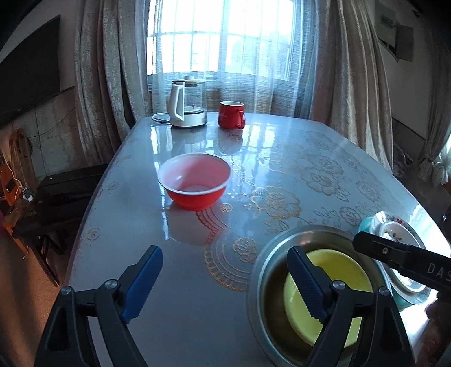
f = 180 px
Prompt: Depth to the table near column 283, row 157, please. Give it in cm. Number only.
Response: 44.3

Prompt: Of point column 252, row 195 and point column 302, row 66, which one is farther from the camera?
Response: point column 302, row 66

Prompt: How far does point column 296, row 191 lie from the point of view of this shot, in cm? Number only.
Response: 33.2

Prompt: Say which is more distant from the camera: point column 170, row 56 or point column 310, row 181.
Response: point column 170, row 56

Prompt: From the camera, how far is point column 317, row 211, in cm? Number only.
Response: 28.7

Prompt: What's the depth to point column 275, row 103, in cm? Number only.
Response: 106.3

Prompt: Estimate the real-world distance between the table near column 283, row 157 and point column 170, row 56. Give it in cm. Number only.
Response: 115.2

